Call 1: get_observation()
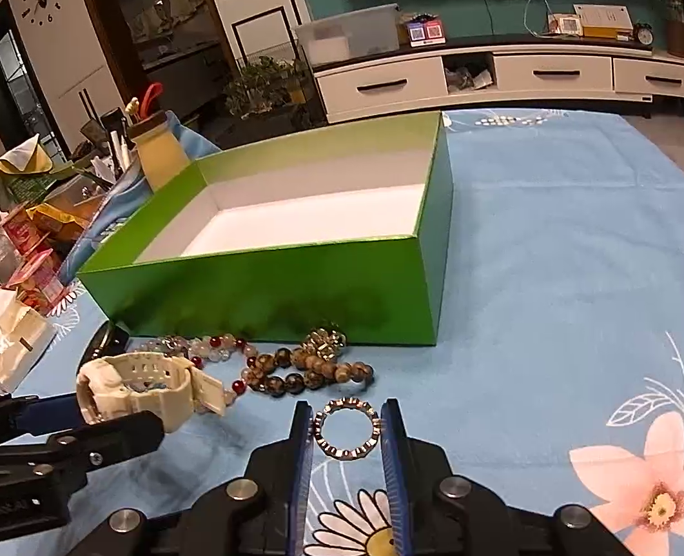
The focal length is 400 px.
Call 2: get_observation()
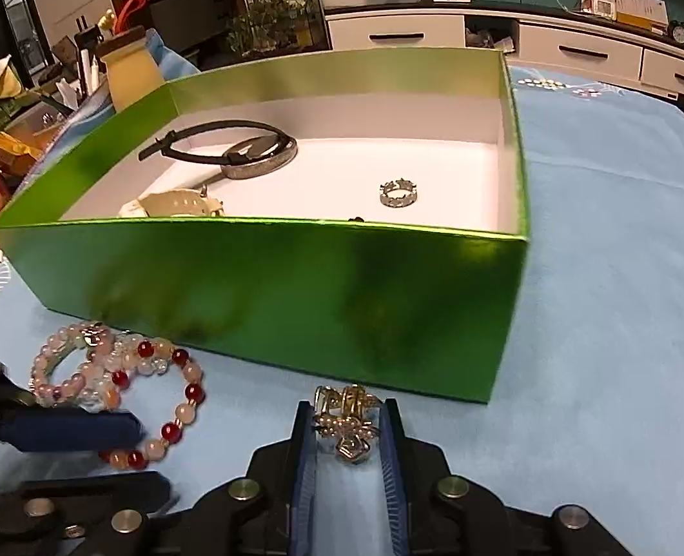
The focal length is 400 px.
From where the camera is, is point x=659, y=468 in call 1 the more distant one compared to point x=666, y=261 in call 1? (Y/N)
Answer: N.
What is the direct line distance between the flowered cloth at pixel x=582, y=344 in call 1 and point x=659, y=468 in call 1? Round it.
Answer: Straight line: 8cm.
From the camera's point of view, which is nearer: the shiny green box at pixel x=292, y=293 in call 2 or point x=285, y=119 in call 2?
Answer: That would be the shiny green box at pixel x=292, y=293 in call 2.
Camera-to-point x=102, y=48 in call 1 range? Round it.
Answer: Roughly 199cm from the viewpoint.
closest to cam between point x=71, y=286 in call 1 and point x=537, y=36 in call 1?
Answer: Point x=71, y=286 in call 1 is nearer the lens.
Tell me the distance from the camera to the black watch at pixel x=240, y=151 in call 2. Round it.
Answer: The black watch at pixel x=240, y=151 in call 2 sits about 30cm away.
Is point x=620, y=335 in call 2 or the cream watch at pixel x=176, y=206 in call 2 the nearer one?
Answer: Pretty sure it's point x=620, y=335 in call 2.
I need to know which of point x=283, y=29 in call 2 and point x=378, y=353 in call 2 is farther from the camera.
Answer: That's point x=283, y=29 in call 2.
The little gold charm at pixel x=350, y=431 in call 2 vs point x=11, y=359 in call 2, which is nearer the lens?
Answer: Going with the little gold charm at pixel x=350, y=431 in call 2.
